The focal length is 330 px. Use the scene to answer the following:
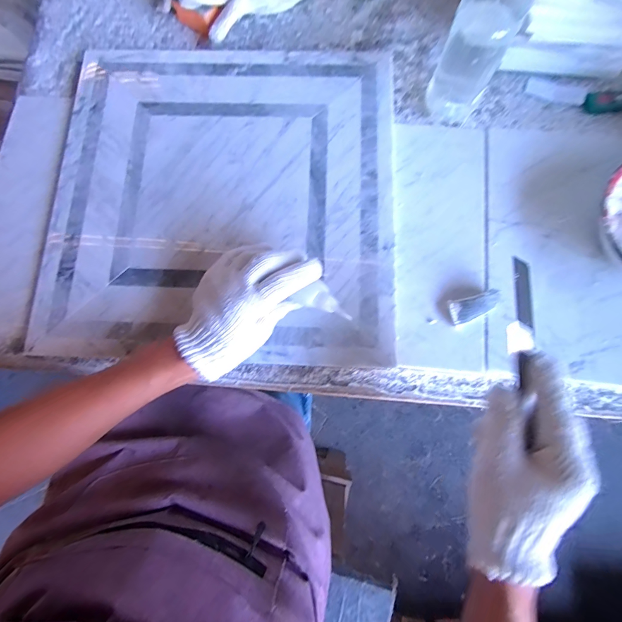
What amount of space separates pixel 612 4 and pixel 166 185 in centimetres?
51.0

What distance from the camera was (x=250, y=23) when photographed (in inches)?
18.19

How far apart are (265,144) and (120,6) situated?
1.085ft

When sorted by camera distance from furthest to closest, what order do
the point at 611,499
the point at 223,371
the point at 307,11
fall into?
the point at 611,499, the point at 307,11, the point at 223,371

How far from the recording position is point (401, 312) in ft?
1.205

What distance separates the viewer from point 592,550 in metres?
1.042

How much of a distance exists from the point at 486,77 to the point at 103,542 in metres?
0.621

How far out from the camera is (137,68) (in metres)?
0.424

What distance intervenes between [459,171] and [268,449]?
46.1cm

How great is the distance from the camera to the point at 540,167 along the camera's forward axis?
15.72 inches

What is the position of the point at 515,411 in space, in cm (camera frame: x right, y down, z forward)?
(14.8, 7.3, 23.7)

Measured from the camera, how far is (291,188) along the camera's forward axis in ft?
1.259

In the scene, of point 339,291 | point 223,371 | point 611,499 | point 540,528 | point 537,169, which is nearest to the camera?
point 540,528

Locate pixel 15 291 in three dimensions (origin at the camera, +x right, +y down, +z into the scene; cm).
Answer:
(-34.5, -2.2, 38.2)

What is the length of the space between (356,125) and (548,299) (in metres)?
0.302

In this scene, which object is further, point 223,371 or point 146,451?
point 146,451

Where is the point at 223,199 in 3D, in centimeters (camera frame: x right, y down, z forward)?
(-10.3, -13.0, 38.3)

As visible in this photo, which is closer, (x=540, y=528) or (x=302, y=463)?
(x=540, y=528)

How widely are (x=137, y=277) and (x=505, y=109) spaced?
510 mm

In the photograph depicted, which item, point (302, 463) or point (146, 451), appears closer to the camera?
point (146, 451)

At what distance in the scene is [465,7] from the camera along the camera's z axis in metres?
0.328

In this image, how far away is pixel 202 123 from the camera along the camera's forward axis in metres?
0.404

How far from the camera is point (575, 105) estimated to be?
428mm
